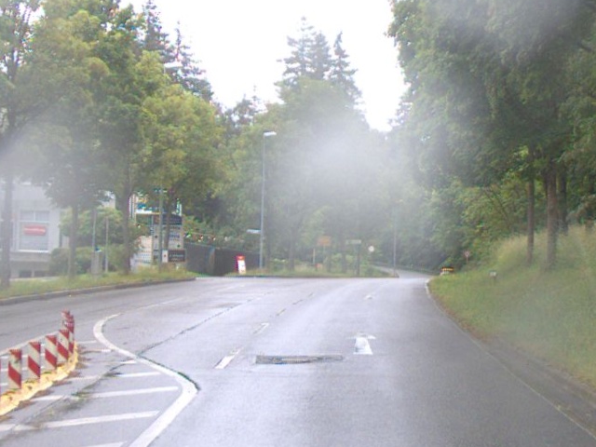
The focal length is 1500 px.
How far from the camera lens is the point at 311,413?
1294 cm

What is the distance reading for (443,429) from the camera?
11.8 m

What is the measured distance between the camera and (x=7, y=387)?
40.5 ft

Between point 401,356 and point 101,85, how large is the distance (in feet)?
99.0

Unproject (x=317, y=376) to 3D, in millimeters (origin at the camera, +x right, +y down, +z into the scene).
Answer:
(228, 1664, 17180)

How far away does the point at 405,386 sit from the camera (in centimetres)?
1533

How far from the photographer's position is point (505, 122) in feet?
131

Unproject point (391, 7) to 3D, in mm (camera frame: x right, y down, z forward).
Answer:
(3901, -8567, 62443)

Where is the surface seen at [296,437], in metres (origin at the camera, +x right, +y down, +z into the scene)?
(-0.01, 1.56, 11.59)

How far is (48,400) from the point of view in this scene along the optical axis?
14.2 m

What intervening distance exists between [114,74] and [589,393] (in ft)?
120

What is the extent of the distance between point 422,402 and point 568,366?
2413mm

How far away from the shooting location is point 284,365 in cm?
1845

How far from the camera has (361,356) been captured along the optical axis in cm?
2004

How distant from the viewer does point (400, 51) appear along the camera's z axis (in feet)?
204
